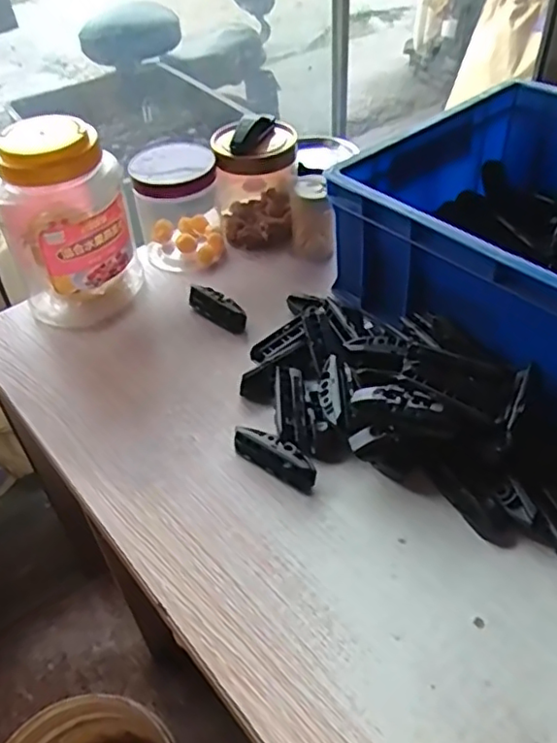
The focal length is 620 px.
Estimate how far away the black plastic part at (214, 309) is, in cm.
58.6
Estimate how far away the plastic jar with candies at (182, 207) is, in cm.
64.8
